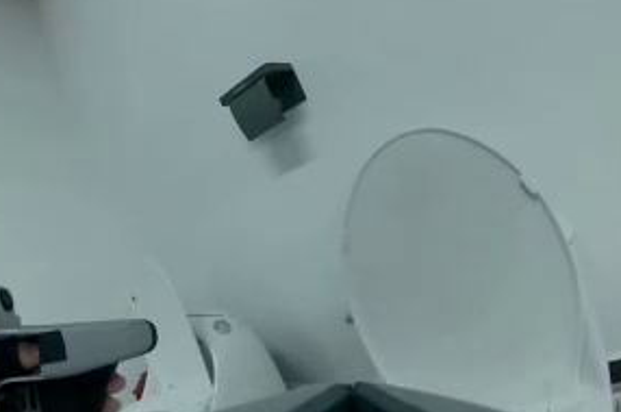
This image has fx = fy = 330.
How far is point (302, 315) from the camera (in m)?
1.035
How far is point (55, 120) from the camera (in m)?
1.180
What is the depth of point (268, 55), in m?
0.762
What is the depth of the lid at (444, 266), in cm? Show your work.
Actual span ≈ 34.8 cm
Opposite edges: (344, 252), (579, 285)
Span in pixels = √((579 - 344)² + (285 - 252)²) = 237 px
Distance = focal length · actual span / span in pixels = 330 · 34.8 / 237 = 48.5 cm
